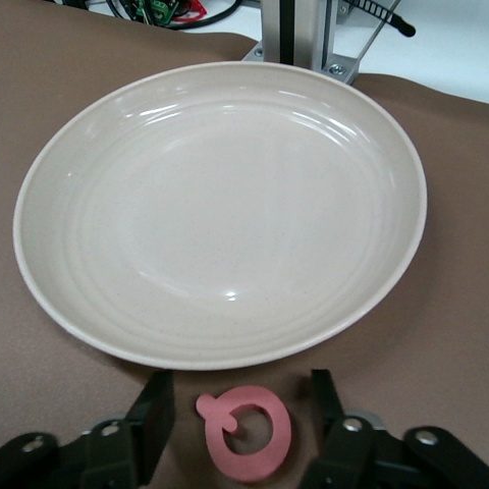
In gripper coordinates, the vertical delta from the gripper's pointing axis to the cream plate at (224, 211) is 2.8 inches up.
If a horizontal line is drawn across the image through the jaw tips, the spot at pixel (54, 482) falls below it.
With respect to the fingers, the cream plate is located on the left.
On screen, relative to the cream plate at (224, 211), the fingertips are lower.
